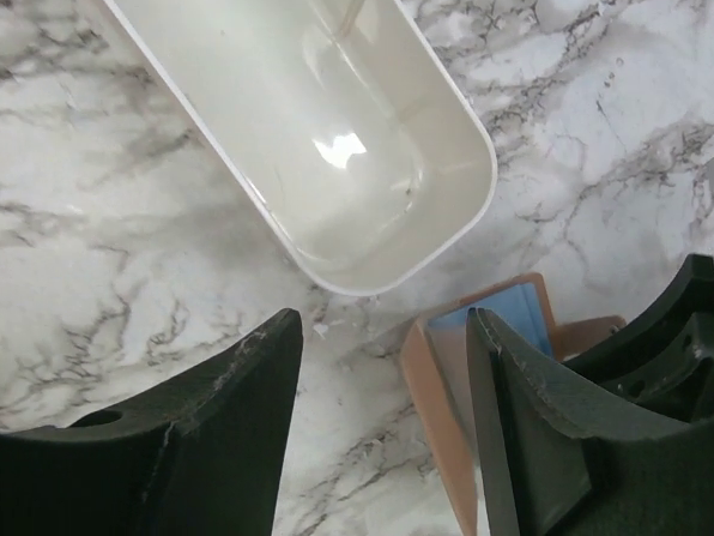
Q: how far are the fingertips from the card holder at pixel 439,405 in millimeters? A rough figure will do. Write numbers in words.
One hundred eighty-four millimetres.
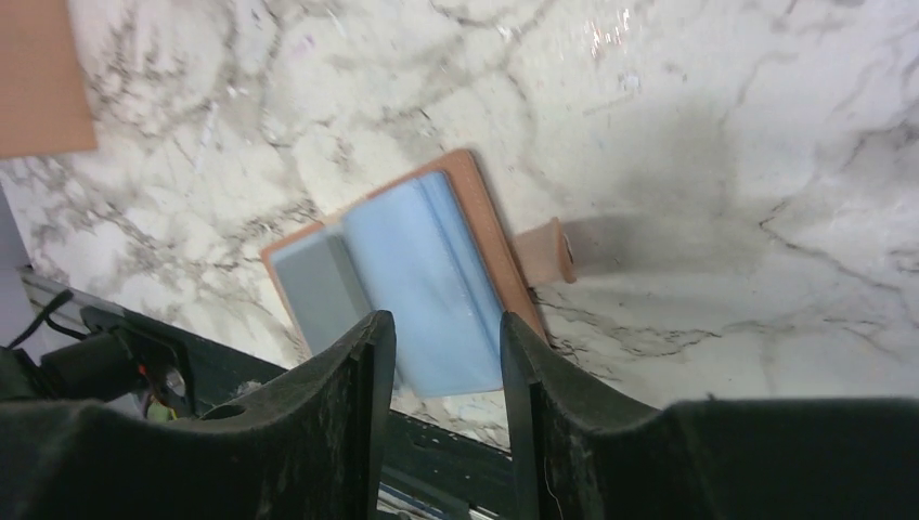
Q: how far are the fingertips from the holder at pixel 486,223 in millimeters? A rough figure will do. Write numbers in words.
Fifty-four millimetres.
